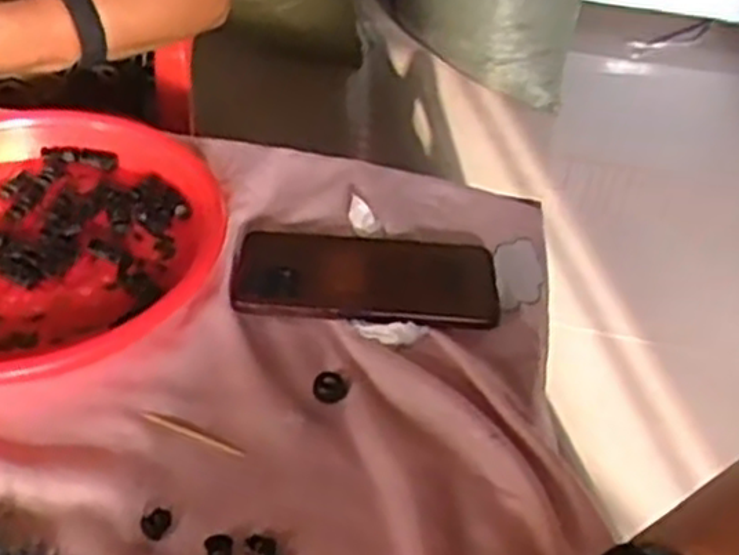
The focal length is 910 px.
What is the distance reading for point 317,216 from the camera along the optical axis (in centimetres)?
62.8

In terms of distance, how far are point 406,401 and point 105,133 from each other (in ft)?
1.011

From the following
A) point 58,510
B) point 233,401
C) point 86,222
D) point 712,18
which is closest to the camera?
point 58,510

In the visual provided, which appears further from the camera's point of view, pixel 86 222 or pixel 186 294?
pixel 86 222

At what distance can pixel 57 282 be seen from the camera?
1.840 ft

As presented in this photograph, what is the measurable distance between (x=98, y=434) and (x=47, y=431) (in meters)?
0.029

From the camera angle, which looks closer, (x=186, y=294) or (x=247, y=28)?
(x=186, y=294)

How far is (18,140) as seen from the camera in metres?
0.656

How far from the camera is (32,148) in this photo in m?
0.663

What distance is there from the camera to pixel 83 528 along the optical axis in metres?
0.438

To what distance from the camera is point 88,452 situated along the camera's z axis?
471 millimetres

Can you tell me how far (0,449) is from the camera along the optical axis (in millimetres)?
472

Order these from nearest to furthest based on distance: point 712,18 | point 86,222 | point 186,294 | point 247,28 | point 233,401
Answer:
point 233,401 → point 186,294 → point 86,222 → point 247,28 → point 712,18

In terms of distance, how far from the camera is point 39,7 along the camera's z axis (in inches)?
28.33

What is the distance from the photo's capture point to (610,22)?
1.967m

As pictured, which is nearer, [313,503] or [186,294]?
[313,503]

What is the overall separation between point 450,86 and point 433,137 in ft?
0.343

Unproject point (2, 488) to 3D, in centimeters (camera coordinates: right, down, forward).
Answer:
(-18.3, 10.5, 45.4)

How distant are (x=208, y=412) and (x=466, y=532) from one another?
0.503 feet

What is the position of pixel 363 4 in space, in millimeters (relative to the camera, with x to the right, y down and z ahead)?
(-14, -599, 2004)

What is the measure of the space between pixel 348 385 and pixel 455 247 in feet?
0.475

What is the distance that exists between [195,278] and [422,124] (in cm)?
129.3

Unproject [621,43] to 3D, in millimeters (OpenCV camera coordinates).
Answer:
(544, -506, 1973)
